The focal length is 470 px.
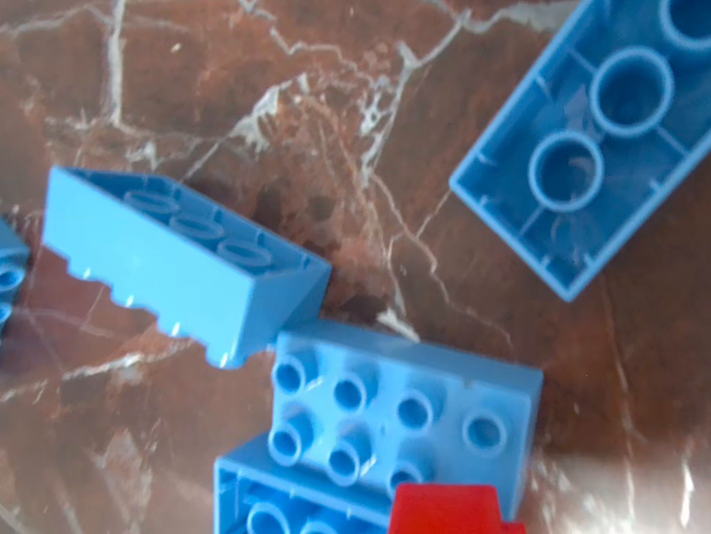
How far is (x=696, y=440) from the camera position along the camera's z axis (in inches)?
3.59

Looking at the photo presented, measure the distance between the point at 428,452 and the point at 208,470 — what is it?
0.09 m

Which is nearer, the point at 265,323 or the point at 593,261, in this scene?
the point at 593,261

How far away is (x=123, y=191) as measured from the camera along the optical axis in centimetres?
13.9

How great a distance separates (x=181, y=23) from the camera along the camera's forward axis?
15.4 cm

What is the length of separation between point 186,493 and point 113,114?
0.387 ft

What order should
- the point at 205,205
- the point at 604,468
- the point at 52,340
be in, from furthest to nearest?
1. the point at 52,340
2. the point at 205,205
3. the point at 604,468

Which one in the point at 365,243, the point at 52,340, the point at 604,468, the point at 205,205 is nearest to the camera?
the point at 604,468

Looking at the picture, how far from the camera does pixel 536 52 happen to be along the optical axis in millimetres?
104

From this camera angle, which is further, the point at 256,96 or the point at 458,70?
the point at 256,96

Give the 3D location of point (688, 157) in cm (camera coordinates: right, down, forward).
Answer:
(5.5, -1.7, 7.0)

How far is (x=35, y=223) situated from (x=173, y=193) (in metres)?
0.07

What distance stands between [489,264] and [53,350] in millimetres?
168

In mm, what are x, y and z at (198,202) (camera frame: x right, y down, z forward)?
(-42, -16, 150)

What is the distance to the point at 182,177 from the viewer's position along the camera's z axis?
160mm

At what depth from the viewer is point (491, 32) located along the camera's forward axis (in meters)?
0.11

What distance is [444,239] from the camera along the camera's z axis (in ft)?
0.39

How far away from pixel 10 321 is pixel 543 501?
8.05 inches

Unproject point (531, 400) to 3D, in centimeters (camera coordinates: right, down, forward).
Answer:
(3.7, 2.6, 9.3)

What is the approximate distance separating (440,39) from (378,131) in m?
0.03

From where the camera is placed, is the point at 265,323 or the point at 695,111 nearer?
the point at 695,111

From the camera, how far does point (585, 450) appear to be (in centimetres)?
10.4

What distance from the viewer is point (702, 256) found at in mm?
89
